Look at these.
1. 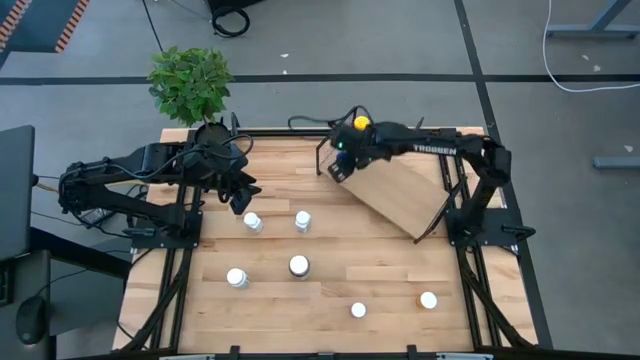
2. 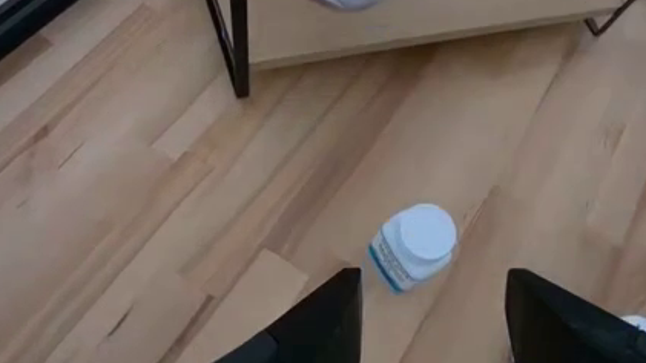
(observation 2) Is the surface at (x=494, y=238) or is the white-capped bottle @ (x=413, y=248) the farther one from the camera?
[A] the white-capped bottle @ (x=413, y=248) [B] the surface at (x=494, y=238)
B
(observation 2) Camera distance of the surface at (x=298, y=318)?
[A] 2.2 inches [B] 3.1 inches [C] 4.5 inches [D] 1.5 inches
B
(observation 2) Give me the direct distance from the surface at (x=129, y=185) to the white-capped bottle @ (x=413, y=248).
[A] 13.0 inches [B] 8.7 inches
B
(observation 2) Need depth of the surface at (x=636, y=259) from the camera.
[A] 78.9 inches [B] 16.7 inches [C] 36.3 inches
B
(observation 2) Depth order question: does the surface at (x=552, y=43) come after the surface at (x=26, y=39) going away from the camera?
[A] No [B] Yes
B
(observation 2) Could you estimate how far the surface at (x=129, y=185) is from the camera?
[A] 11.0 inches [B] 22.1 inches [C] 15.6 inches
C
